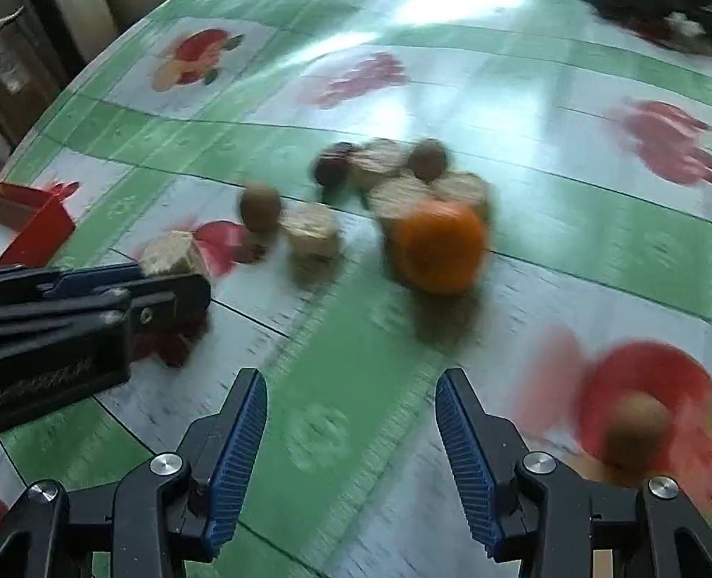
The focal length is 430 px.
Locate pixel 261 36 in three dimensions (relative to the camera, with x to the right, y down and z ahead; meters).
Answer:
(-0.089, -0.238, 0.354)

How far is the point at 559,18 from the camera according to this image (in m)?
0.319

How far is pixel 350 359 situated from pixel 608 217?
0.430 feet

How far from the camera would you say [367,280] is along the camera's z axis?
0.178m

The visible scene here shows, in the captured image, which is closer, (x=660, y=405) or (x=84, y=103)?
(x=660, y=405)

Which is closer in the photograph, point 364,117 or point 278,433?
point 278,433

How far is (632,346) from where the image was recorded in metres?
0.135

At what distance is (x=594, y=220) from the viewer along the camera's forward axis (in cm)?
17.2

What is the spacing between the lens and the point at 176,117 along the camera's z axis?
12.69 inches

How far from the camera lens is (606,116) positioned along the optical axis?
0.216 m

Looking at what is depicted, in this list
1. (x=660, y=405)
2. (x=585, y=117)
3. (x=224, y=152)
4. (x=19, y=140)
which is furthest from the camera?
(x=19, y=140)

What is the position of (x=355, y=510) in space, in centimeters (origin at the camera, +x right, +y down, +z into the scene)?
(0.0, 6.9, 12.3)

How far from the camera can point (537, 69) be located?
26.1 cm

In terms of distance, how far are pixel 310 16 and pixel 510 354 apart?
0.373 meters

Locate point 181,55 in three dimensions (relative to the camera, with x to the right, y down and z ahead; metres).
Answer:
(-0.172, -0.231, 0.361)

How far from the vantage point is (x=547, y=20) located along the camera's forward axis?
31.8 centimetres

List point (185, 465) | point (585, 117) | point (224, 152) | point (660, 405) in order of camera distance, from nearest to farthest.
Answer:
point (185, 465) → point (660, 405) → point (585, 117) → point (224, 152)

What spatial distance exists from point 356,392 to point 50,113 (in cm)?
46.1

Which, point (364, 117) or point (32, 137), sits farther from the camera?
point (32, 137)

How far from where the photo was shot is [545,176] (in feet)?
0.637

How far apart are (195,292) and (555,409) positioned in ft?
0.461

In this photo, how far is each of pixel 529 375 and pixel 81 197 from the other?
0.321 m

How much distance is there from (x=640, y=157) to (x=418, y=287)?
0.151 meters
